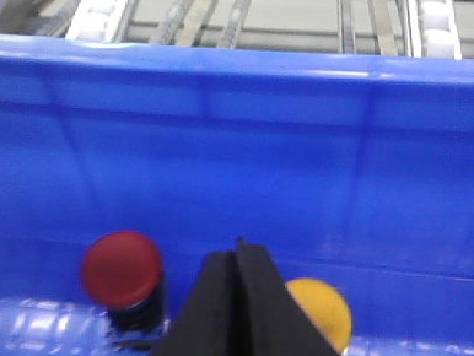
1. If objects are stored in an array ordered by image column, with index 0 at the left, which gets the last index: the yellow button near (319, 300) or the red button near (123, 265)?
the yellow button
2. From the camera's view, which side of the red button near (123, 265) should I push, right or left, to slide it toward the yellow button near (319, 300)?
left
